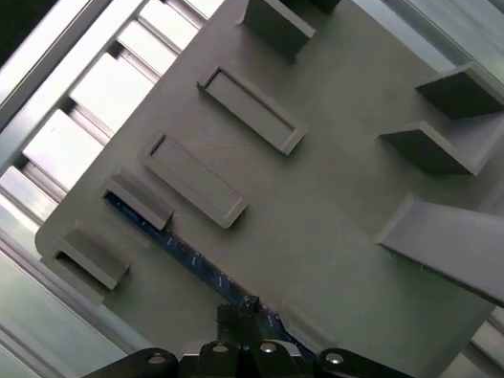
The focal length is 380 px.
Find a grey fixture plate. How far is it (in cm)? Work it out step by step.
Position in the image: (301, 249)
Edges: (151, 91), (465, 343)
Apparent size = √((465 − 151)² + (343 − 91)²) = 403 px
Actual size ≈ 21.7 cm
Distance = focal length × actual size / apparent size = 380 × 21.7 / 403 = 20.5 cm
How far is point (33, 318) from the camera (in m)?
0.205
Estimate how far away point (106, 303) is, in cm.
20.0
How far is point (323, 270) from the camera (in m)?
0.201
